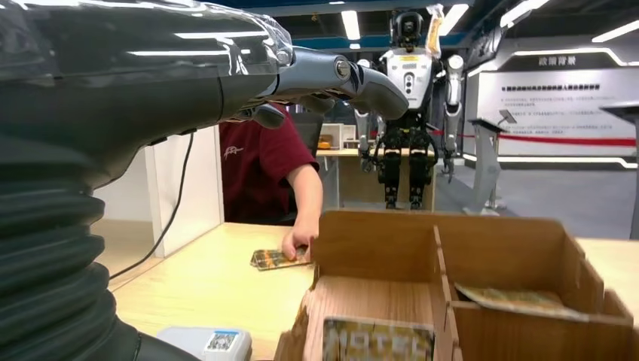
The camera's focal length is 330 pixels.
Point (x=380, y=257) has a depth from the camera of 0.263 m.
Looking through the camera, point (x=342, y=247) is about 0.265 m away.
